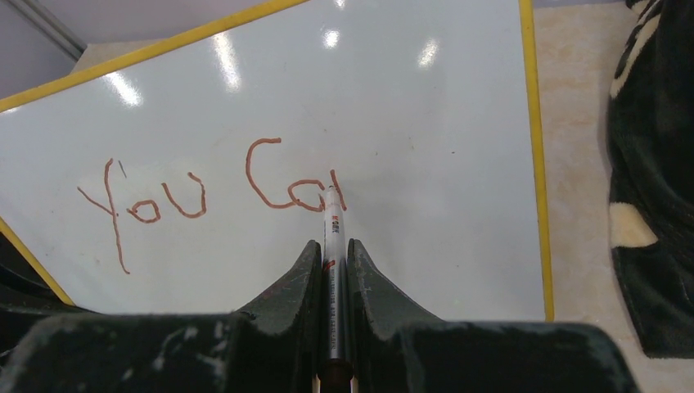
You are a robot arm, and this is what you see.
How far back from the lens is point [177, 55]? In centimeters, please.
Roughly 19.0 cm

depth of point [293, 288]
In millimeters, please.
Roughly 93 mm

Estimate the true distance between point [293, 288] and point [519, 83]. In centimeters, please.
Roughly 16.8 cm

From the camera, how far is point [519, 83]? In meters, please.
Roughly 0.190 m

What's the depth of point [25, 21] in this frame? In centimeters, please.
Roughly 63.2 cm

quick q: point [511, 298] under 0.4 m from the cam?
Yes

